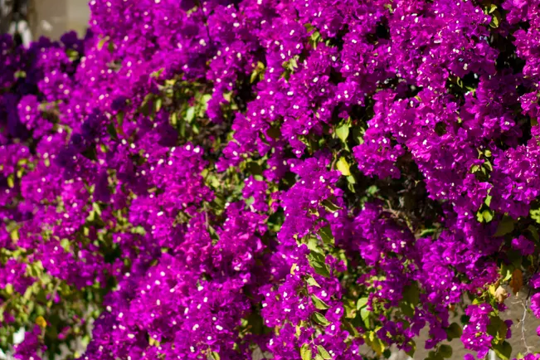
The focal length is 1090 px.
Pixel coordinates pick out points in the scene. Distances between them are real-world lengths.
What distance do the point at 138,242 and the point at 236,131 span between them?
90 centimetres

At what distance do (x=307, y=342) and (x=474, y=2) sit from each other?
0.99 metres

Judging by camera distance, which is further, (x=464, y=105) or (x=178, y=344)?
(x=178, y=344)

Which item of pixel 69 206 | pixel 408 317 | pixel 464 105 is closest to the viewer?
pixel 464 105

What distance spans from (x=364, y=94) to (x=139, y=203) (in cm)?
92

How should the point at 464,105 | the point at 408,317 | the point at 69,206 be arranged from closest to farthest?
the point at 464,105 < the point at 408,317 < the point at 69,206

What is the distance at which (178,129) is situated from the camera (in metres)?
3.61

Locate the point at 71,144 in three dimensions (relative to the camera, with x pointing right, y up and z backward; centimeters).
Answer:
(-69, 12, -378)

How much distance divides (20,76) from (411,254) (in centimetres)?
218

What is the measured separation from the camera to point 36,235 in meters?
4.08

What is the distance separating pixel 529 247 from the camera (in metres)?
2.80

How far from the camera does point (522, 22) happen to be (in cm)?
272

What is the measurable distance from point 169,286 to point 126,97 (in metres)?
0.69

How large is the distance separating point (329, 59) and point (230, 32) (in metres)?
0.52

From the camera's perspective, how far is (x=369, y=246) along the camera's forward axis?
303cm

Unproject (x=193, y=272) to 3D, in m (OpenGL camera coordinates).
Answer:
(-0.23, -0.28, -3.25)

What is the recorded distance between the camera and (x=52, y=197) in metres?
3.95

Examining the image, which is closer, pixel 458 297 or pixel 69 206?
pixel 458 297

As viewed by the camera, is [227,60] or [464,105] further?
[227,60]

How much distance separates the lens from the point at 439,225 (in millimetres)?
3214

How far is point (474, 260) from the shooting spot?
284 cm

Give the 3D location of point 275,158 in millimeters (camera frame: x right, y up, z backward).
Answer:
(17, 62, -3217)

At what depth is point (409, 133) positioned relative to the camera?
272 cm
